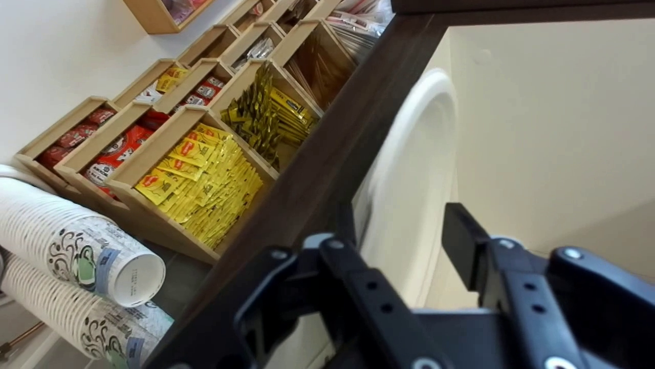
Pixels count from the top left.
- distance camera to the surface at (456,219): 15 cm
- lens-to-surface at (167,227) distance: 51 cm
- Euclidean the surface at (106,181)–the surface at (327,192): 38 cm
